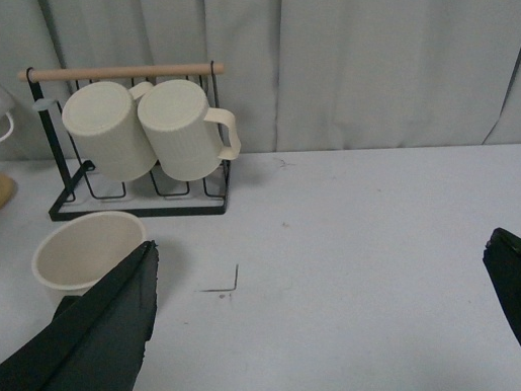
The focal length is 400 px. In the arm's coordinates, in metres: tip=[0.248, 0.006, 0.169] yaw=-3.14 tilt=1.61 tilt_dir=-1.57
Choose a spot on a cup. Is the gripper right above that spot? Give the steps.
Cup: at (178, 120)
Spot straight below the gripper: below the image
Gap right in the image ≈ -0.110 m
Gap up in the image ≈ 0.308 m
Image right, in the arm's axes = (cos(yaw), sin(yaw)) = (cos(-3.14), sin(-3.14)) = (-1.000, -0.002)
Image up, in the arm's axes = (-sin(yaw), cos(yaw)) = (0.002, -1.000)
Move = gap right × image right + gap up × image up = -0.110 × (-1.000, -0.002) + 0.308 × (0.002, -1.000) = (0.111, -0.308) m
Goal = tip + move = (0.248, 0.006) + (0.111, -0.308) = (0.359, -0.302) m
Length of the move = √(0.111² + (-0.308)²) = 0.327 m
Lined up (within 0.02 m)? 0.327 ≥ 0.02, so no
